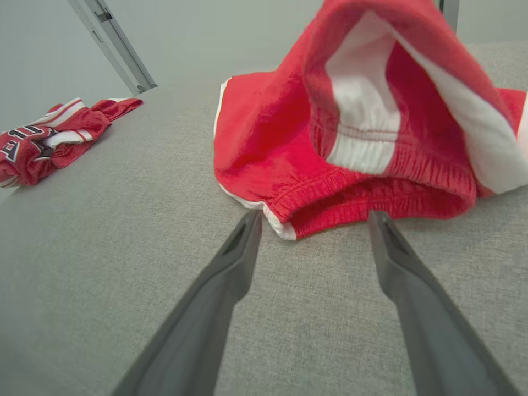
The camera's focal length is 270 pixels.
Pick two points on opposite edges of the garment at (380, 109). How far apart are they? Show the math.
Actual span ≈ 26.5 cm
Edge pixels: (214, 132), (519, 90)
Span in pixels = √((519 − 214)² + (132 − 90)²) = 308 px
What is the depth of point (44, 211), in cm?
32.0
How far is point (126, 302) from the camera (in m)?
0.206
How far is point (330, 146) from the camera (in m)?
0.109
